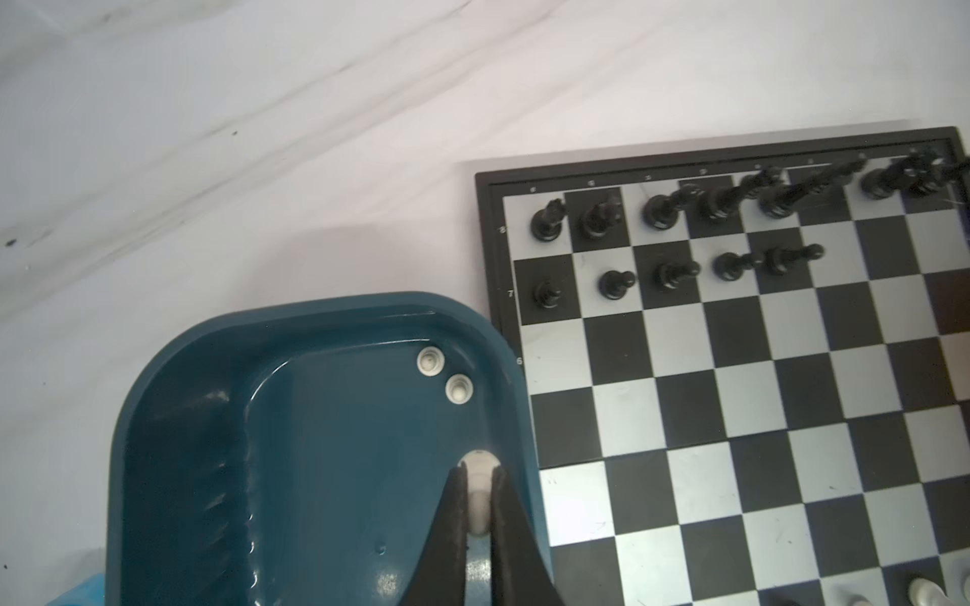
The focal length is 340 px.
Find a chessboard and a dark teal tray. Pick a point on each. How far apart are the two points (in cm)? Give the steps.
Chessboard: at (753, 411), depth ≈ 19.1 cm
Dark teal tray: at (288, 447), depth ≈ 19.3 cm
Offset in the image plane ≈ 26.3 cm
Depth offset = 19.3 − 19.1 = 0.2 cm
Distance = √(offset in the image plane² + depth offset²) = √(26.3² + 0.2²) = 26.3 cm
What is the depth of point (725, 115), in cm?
23.8
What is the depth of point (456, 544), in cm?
6.7
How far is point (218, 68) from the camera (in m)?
0.23
